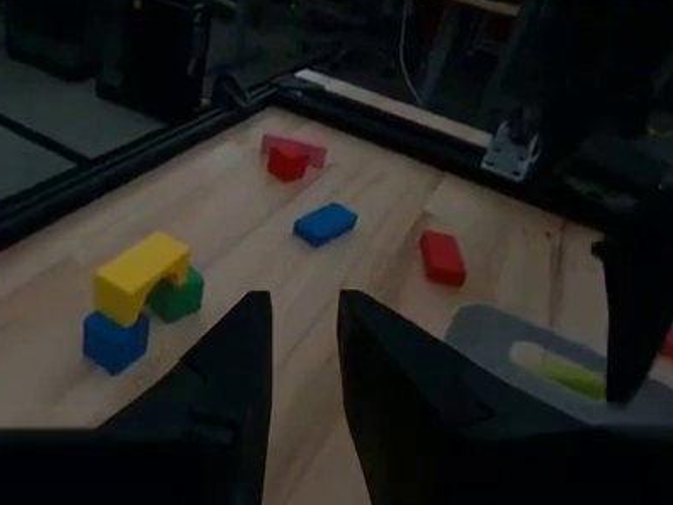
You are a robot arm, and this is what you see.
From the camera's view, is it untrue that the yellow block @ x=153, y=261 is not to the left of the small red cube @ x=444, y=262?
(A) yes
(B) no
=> (A) yes
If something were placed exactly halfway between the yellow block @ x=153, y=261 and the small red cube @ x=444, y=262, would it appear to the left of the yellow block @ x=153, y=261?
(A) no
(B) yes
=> (A) no
